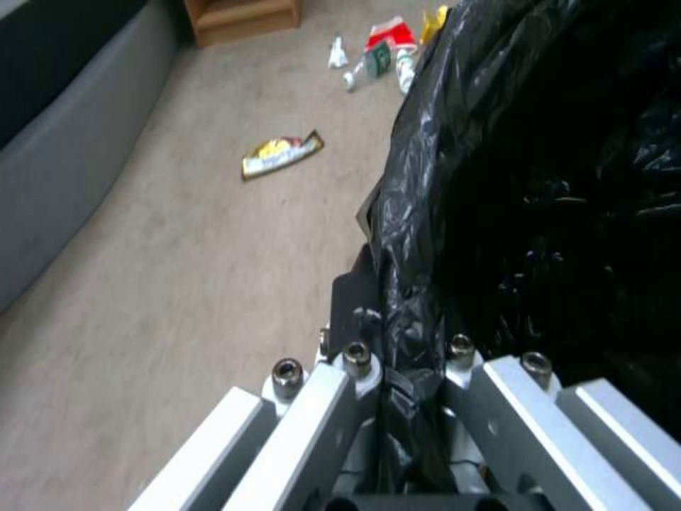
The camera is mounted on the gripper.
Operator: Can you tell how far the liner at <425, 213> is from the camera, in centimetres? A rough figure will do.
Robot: 11 cm.
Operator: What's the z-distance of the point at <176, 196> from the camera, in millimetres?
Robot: 852 mm.
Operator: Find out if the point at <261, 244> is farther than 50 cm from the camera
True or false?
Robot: True.
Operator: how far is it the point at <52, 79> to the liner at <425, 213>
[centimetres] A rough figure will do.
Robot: 96 cm.
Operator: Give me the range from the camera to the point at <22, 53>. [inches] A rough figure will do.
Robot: 28 in.
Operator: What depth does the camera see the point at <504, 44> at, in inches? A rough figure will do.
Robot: 4 in.
